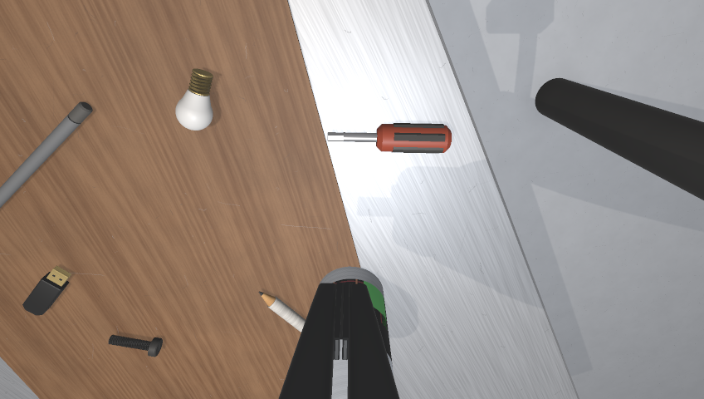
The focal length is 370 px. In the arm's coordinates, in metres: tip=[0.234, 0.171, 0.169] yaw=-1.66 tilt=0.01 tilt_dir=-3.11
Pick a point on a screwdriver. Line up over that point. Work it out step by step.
Screwdriver: pixel (402, 138)
Going straight down, the gripper lands at: (345, 167)
Gap right in the picture ≈ 0.035 m
Gap up in the picture ≈ 0.027 m
Picture right, in the arm's axes = (cos(yaw), sin(yaw)) = (cos(-1.66), sin(-1.66)) = (-0.089, -0.996)
Picture up, in the arm's axes = (-sin(yaw), cos(yaw)) = (0.996, -0.089)
Move = gap right · picture right + gap up · picture up = 0.035 · (-0.089, -0.996) + 0.027 · (0.996, -0.089) = (0.024, -0.037) m
Target = tip + move = (0.234, 0.171) + (0.024, -0.037) = (0.258, 0.134) m
Distance to move = √(0.024² + (-0.037)²) = 0.044 m
Already lined up (within 0.02 m)? 0.044 ≥ 0.02, so no
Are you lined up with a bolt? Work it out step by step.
Bolt: pixel (138, 344)
Going straight down, the gripper lands at: (345, 167)
Gap right in the picture ≈ -0.170 m
Gap up in the picture ≈ -0.161 m
Picture right, in the arm's axes = (cos(yaw), sin(yaw)) = (cos(-1.66), sin(-1.66)) = (-0.089, -0.996)
Picture up, in the arm's axes = (-sin(yaw), cos(yaw)) = (0.996, -0.089)
Move = gap right · picture right + gap up · picture up = -0.170 · (-0.089, -0.996) + (-0.161) · (0.996, -0.089) = (-0.145, 0.184) m
Target = tip + move = (0.234, 0.171) + (-0.145, 0.184) = (0.089, 0.355) m
Distance to move = √((-0.145)² + 0.184²) = 0.234 m
Lined up (within 0.02 m)? 0.234 ≥ 0.02, so no
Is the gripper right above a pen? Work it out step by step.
Pen: pixel (45, 150)
Going straight down, the gripper lands at: (345, 167)
Gap right in the picture ≈ -0.193 m
Gap up in the picture ≈ 0.009 m
Picture right, in the arm's axes = (cos(yaw), sin(yaw)) = (cos(-1.66), sin(-1.66)) = (-0.089, -0.996)
Picture up, in the arm's axes = (-sin(yaw), cos(yaw)) = (0.996, -0.089)
Move = gap right · picture right + gap up · picture up = -0.193 · (-0.089, -0.996) + 0.009 · (0.996, -0.089) = (0.026, 0.191) m
Target = tip + move = (0.234, 0.171) + (0.026, 0.191) = (0.260, 0.362) m
Distance to move = √(0.026² + 0.191²) = 0.193 m
Lined up (within 0.02 m)? 0.193 ≥ 0.02, so no
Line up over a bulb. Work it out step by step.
Bulb: pixel (196, 102)
Going straight down, the gripper lands at: (345, 167)
Gap right in the picture ≈ -0.087 m
Gap up in the picture ≈ 0.045 m
Picture right, in the arm's axes = (cos(yaw), sin(yaw)) = (cos(-1.66), sin(-1.66)) = (-0.089, -0.996)
Picture up, in the arm's axes = (-sin(yaw), cos(yaw)) = (0.996, -0.089)
Move = gap right · picture right + gap up · picture up = -0.087 · (-0.089, -0.996) + 0.045 · (0.996, -0.089) = (0.053, 0.083) m
Target = tip + move = (0.234, 0.171) + (0.053, 0.083) = (0.287, 0.254) m
Distance to move = √(0.053² + 0.083²) = 0.098 m
Already lined up (within 0.02 m)? 0.098 ≥ 0.02, so no
